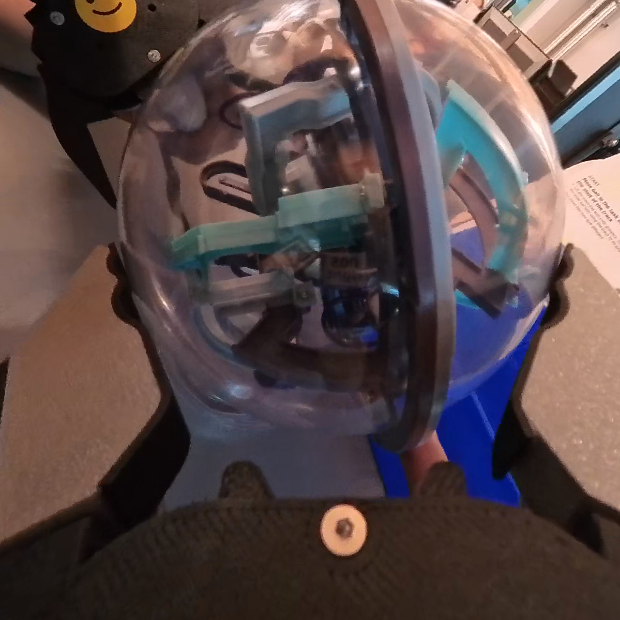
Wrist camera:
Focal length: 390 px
From the spot at (78,450) to the maze ball seen at (329,200) it is 6.4 centimeters.
The maze ball seen at (329,200) has a depth from the camera of 8.5 centimeters.
In this image, the depth of the spot at (74,547) is roughly 5.9 centimeters.
Seen from the camera, the spot at (87,217) lies at a depth of 24.9 centimeters.
